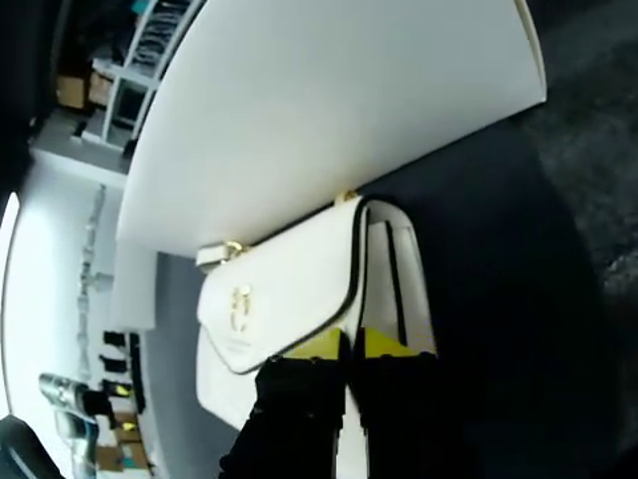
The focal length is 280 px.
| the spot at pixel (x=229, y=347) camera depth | 16.5 centimeters. |
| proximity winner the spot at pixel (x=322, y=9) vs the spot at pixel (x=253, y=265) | The spot at pixel (x=322, y=9). |
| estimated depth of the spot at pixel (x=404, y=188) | 16.5 centimeters. |
